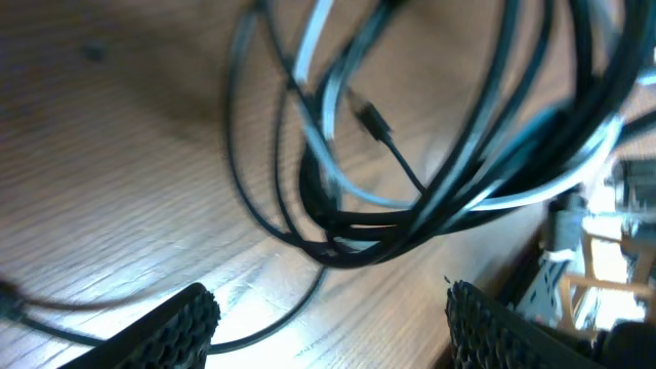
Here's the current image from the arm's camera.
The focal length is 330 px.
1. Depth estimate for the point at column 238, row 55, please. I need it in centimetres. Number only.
20.6
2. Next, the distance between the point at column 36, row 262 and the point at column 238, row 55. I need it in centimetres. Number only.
15.0
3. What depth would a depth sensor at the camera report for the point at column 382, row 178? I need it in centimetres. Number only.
27.6
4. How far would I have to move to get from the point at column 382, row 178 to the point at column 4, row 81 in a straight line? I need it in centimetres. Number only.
23.1
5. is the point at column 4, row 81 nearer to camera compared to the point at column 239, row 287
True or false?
True.
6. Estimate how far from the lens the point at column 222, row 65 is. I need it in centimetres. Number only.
20.0
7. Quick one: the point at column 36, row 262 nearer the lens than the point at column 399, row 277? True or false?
True.
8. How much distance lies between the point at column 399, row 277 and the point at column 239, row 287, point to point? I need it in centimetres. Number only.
14.1
